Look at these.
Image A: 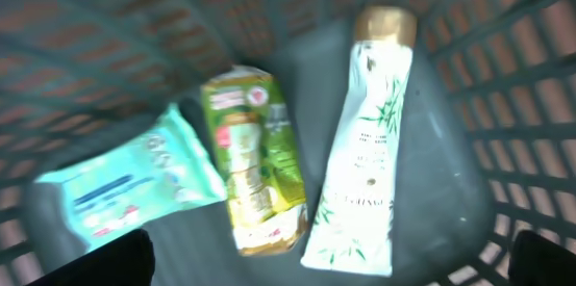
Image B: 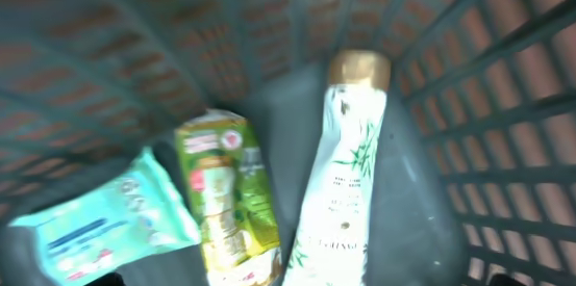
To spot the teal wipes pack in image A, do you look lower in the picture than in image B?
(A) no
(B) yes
A
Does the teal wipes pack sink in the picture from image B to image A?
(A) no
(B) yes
A
